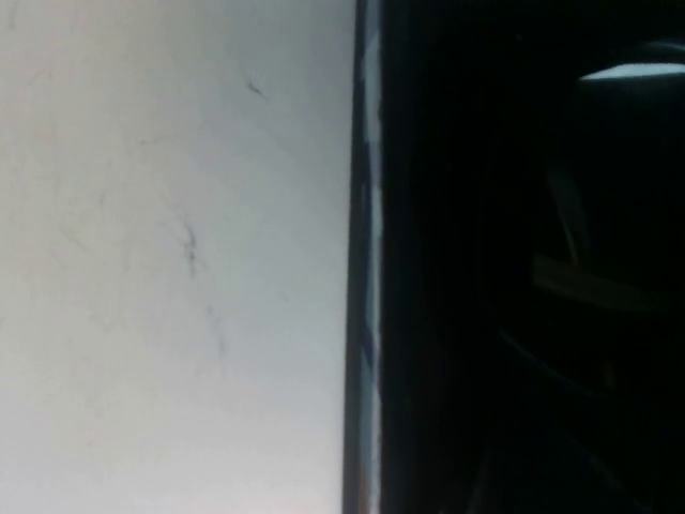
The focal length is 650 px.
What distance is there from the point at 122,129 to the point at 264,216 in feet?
0.109

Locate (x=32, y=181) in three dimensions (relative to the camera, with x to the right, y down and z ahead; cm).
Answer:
(-6.2, -1.8, 13.1)

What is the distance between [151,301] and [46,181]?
32 millimetres

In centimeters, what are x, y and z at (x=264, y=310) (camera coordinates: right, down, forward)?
(-1.6, 0.8, 13.7)

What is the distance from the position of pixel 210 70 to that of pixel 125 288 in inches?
1.88

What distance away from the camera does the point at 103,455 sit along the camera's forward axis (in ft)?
0.461

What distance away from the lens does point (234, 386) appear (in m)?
0.139

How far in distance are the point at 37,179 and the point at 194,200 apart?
0.031 m

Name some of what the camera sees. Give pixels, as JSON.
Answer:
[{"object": "case wall", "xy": [368, 268]}]

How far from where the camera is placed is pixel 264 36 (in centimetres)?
12.7

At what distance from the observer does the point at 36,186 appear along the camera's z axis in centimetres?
13.2

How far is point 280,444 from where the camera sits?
0.141 m

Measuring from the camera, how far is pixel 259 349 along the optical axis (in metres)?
0.138

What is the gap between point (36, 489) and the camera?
141mm

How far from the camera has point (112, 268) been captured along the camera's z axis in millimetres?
135
